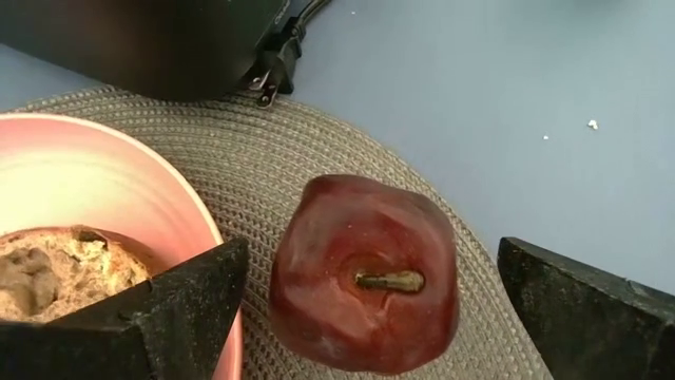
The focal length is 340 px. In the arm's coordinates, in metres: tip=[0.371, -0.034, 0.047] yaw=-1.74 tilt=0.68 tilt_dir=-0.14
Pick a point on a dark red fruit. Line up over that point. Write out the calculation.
Dark red fruit: at (363, 277)
Spot straight below the gripper: (371, 248)
Offset right in the image: about -0.003 m
Offset up in the image: about -0.010 m
Image right, in the arm's axes = (cos(yaw), sin(yaw)) = (cos(-1.74), sin(-1.74)) = (-0.168, -0.986)
Image up, in the arm's axes = (-sin(yaw), cos(yaw)) = (0.986, -0.168)
Move = offset right * image right + offset up * image up = -0.003 * (-0.168, -0.986) + (-0.010) * (0.986, -0.168) = (-0.009, 0.005) m
Goal = tip + move = (0.371, -0.034) + (-0.009, 0.005) = (0.362, -0.029) m
Distance to move = sqrt((-0.009)^2 + 0.005^2) = 0.010 m
Lined up before moving (within 0.02 m)? 0.010 < 0.02, so yes
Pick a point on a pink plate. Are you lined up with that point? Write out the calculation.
Pink plate: at (95, 190)
Spot straight below the gripper: (371, 248)
Offset right in the image: about -0.128 m
Offset up in the image: about 0.034 m
Image right, in the arm's axes = (cos(yaw), sin(yaw)) = (cos(-1.74), sin(-1.74)) = (-0.168, -0.986)
Image up, in the arm's axes = (-sin(yaw), cos(yaw)) = (0.986, -0.168)
Move = offset right * image right + offset up * image up = -0.128 * (-0.168, -0.986) + 0.034 * (0.986, -0.168) = (0.055, 0.120) m
Goal = tip + move = (0.371, -0.034) + (0.055, 0.120) = (0.426, 0.086) m
Distance to move = sqrt(0.055^2 + 0.120^2) = 0.132 m
Lined up (within 0.02 m)? 0.132 >= 0.02, so no
